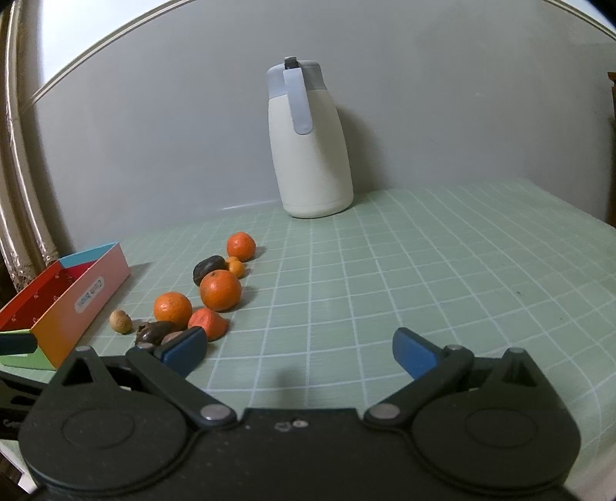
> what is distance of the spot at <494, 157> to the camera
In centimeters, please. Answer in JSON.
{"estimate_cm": 51.7}
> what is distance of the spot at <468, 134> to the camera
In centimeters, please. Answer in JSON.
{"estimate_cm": 50.5}
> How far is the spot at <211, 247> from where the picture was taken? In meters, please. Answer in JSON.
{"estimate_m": 0.463}
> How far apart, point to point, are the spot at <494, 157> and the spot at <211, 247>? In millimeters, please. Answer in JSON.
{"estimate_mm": 635}
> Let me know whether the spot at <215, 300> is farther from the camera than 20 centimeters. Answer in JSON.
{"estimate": true}
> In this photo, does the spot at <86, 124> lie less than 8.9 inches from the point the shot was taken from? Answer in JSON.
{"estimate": false}
